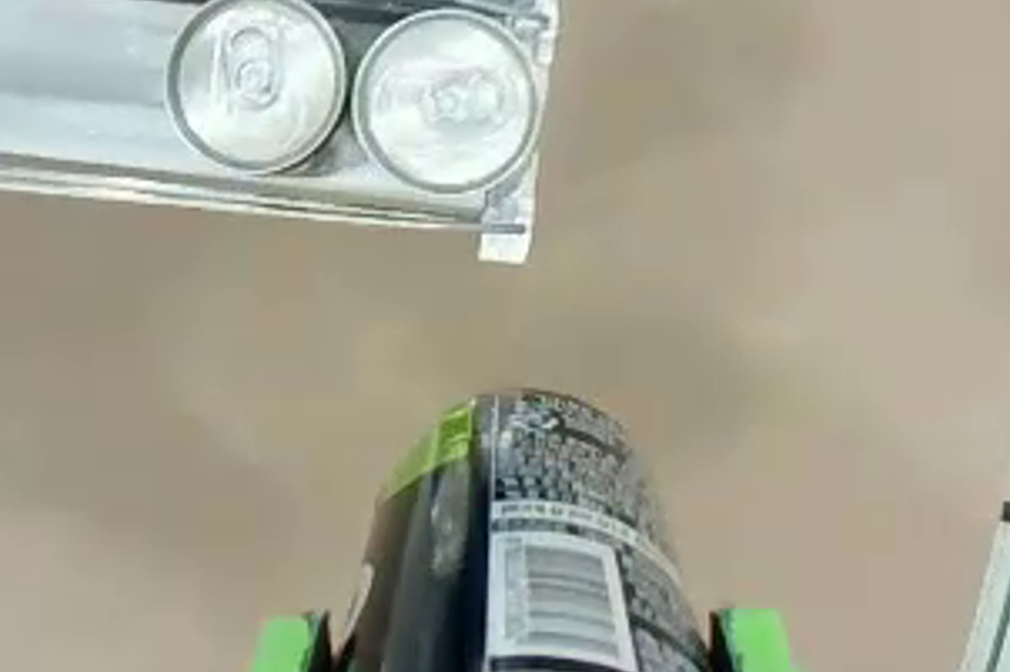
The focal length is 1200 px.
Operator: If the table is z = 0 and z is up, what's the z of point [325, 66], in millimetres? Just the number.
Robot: 124
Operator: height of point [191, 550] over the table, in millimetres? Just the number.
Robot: 0
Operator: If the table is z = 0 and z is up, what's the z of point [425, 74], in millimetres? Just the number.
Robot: 125
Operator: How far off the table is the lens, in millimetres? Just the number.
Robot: 454
